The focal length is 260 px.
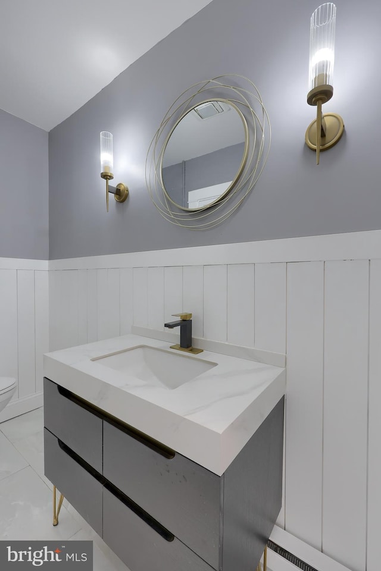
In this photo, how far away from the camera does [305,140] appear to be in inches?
36.2

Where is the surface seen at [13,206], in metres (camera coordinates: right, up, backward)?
(-1.34, 0.60, -1.97)

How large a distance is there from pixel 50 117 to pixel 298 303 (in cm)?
223

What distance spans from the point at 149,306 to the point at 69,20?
146 centimetres

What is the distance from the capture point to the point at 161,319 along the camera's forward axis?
4.49ft

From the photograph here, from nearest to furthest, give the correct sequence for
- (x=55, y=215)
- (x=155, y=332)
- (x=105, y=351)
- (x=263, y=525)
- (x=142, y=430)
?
(x=142, y=430), (x=263, y=525), (x=105, y=351), (x=155, y=332), (x=55, y=215)

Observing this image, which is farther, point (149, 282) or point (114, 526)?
point (149, 282)

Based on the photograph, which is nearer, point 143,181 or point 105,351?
point 105,351

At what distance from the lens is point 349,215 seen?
84cm

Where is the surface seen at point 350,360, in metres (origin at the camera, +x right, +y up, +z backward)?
(0.52, -0.25, -0.85)

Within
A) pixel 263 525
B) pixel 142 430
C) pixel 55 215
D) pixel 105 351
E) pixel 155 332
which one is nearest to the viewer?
pixel 142 430

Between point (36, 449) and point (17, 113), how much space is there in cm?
236

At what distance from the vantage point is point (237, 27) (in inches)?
42.2

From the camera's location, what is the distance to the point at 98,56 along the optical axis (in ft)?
4.76

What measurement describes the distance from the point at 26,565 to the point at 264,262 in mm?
1463

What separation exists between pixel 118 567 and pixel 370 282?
1378 mm

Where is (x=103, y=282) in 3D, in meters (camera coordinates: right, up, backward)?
(-0.56, 0.02, -1.68)

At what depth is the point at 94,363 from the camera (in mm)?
996

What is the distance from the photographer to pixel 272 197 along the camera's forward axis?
998mm

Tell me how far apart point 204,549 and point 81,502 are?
1.89ft

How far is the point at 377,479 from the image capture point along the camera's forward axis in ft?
2.66

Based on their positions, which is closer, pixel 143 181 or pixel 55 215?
pixel 143 181

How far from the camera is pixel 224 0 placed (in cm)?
111
